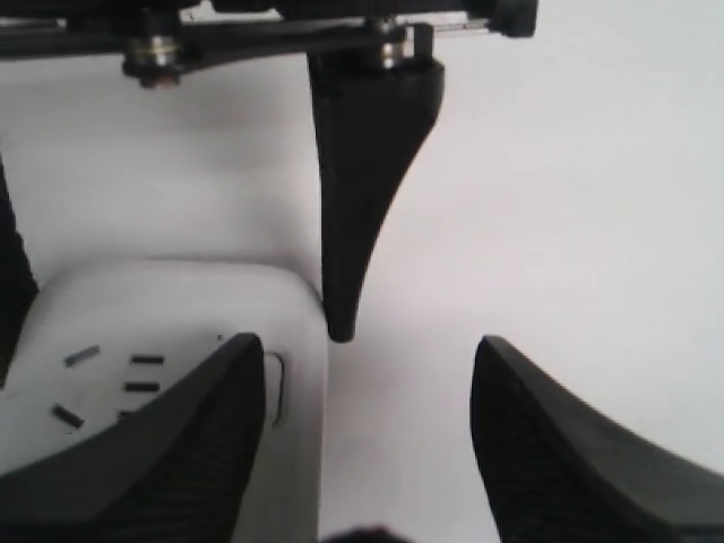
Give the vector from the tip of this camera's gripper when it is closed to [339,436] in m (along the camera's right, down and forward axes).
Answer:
(-0.007, 0.017, 0.030)

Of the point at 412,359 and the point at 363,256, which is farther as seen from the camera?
the point at 412,359

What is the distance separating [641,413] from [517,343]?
0.04 metres

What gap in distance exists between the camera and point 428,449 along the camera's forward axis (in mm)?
151

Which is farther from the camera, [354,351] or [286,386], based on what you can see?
[354,351]

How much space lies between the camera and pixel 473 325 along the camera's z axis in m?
0.17

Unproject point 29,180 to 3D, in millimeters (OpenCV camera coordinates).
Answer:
(-102, -21, 173)

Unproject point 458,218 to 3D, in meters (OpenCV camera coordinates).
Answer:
(0.032, -0.009, 0.181)

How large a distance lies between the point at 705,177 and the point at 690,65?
2.01 inches

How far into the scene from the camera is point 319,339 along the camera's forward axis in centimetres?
13.4

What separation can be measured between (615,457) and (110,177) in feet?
0.53

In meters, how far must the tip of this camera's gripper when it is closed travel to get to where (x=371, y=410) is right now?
0.04

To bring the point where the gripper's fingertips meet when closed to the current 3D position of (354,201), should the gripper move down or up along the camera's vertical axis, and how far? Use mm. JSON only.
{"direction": "up", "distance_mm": 43}

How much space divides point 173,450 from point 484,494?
10.3cm

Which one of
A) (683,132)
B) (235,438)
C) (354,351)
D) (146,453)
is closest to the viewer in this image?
(146,453)

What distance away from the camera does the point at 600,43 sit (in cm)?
21.8

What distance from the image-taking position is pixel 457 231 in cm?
17.9

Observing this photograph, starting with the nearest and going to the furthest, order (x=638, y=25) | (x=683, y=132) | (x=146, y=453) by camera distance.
(x=146, y=453)
(x=683, y=132)
(x=638, y=25)

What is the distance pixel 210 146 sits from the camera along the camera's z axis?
7.24 inches

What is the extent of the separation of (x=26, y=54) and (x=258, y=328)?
0.07m

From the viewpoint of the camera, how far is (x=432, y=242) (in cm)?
17.7

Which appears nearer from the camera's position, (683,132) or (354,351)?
(354,351)

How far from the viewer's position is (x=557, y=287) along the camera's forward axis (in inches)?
6.86

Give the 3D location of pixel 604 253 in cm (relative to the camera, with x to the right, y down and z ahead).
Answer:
(7.8, 0.2, 18.1)

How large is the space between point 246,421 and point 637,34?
0.690ft

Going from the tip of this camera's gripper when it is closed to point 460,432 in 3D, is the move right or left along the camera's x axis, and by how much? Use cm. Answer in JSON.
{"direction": "right", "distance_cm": 2.6}

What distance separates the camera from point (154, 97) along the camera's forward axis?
0.19m
